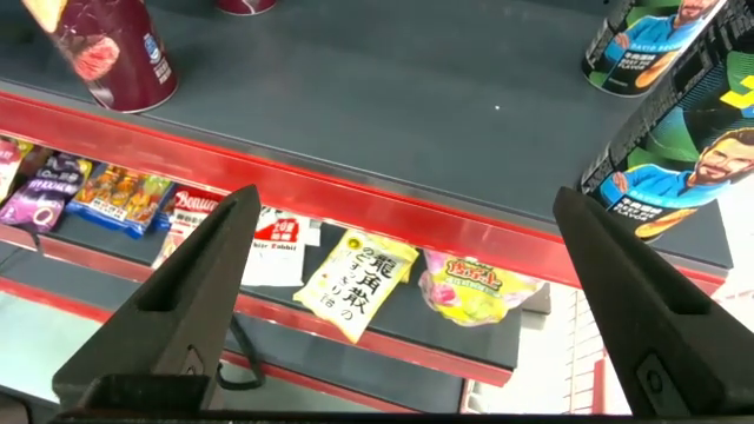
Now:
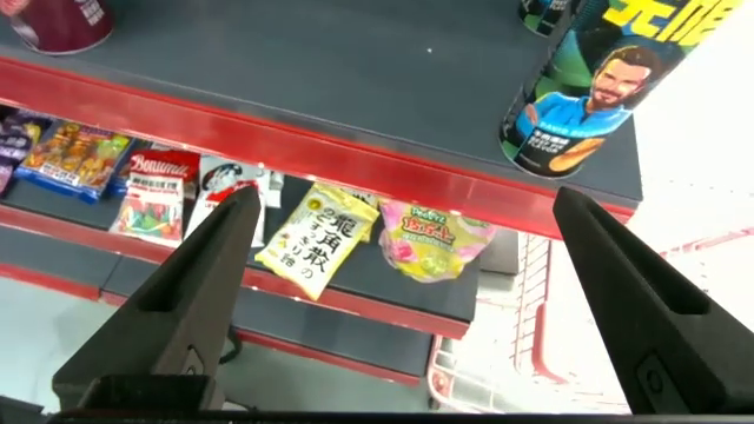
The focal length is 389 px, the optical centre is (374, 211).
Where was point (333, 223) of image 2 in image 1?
[373, 263]
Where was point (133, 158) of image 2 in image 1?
[178, 194]
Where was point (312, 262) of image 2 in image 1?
[352, 303]
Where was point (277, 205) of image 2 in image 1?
[316, 244]
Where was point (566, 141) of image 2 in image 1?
[658, 211]
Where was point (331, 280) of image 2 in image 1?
[371, 323]
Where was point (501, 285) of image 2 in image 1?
[535, 325]
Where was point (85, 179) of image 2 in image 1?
[132, 214]
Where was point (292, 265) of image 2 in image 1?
[332, 306]
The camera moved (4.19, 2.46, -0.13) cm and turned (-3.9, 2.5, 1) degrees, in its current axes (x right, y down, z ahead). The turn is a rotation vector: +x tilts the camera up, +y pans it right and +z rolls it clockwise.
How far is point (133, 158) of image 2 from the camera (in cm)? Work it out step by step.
Match in image 1: (178, 194)
Lens distortion: small
Corrected for the turn = (178, 194) rotated by (3.9, -2.5, -1) degrees = (155, 170)
Shift in x = 155 - 133 = 22 px
Pixels from centre = 155 - 374 = -219 px
Depth = (focal length * move right - pixels from centre * move ahead) / shift = (389 * 4.19 - (-219) * (-0.13)) / 22 = (1629.91 - 28.47) / 22 = 1601.44 / 22 = 72.8 cm
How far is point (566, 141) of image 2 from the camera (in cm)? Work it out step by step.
Match in image 1: (658, 211)
Lens distortion: small
Corrected for the turn = (658, 211) rotated by (3.9, -2.5, -1) degrees = (633, 180)
Shift in x = 633 - 566 = 67 px
Pixels from centre = 633 - 374 = 259 px
Depth = (focal length * move right - pixels from centre * move ahead) / shift = (389 * 4.19 - 259 * (-0.13)) / 67 = (1629.91 - (-33.67)) / 67 = 1663.58 / 67 = 24.8 cm
